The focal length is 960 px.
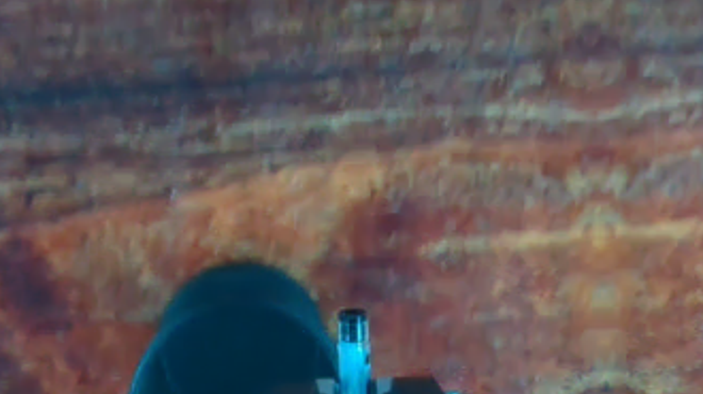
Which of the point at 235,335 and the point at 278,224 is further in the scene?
the point at 278,224

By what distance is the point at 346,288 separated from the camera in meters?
0.49

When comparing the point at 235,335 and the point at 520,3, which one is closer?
the point at 235,335

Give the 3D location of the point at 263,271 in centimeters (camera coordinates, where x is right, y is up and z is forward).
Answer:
(-4.4, -3.7, 47.9)

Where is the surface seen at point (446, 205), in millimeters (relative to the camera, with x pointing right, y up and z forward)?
(49, -4, 494)

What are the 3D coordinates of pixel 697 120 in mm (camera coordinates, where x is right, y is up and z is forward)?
(180, 40, 497)

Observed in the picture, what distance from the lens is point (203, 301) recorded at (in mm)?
418

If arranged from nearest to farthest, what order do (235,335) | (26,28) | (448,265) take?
(235,335), (26,28), (448,265)

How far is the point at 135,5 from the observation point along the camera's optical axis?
46.9cm

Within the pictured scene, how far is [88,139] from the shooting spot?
0.48 metres

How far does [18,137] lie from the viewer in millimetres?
474

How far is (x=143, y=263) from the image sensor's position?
486 millimetres

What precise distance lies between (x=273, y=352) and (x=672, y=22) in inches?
10.53

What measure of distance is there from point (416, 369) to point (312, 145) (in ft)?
0.42

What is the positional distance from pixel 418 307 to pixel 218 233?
0.11 m

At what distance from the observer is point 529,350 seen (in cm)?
50.6

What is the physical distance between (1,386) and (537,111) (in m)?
0.30

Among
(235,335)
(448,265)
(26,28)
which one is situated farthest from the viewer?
(448,265)

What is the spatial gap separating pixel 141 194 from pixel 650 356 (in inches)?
10.93

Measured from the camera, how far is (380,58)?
48.2cm

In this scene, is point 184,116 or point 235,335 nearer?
point 235,335

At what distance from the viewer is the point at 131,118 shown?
0.48m

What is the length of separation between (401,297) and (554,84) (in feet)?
0.44
